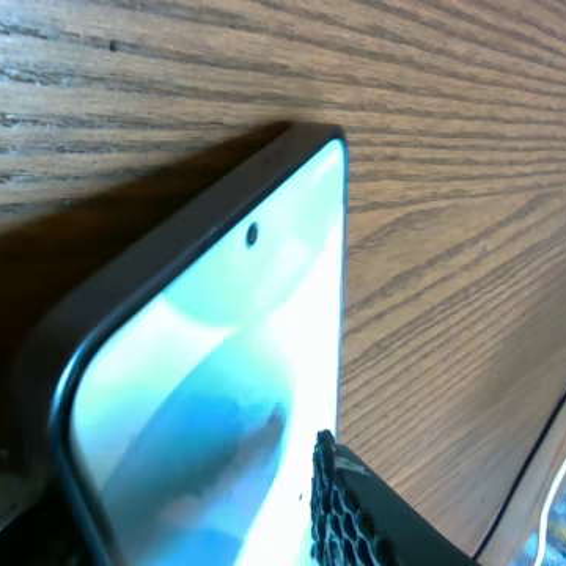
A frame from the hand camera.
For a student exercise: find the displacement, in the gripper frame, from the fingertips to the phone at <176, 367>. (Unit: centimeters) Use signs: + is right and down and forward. [-0.6, -3.0, -1.2]
